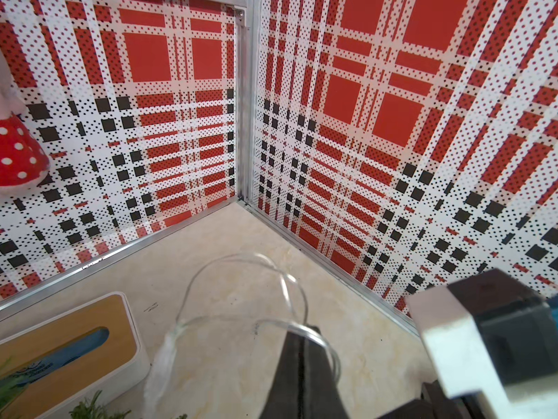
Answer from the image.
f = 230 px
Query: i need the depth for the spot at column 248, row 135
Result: ~0.644 m
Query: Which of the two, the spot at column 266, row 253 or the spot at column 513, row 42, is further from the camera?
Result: The spot at column 266, row 253
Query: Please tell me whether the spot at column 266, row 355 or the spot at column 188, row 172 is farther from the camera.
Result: The spot at column 188, row 172
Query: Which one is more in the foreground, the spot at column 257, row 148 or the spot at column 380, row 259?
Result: The spot at column 380, row 259
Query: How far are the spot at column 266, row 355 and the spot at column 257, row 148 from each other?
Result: ~0.476 m
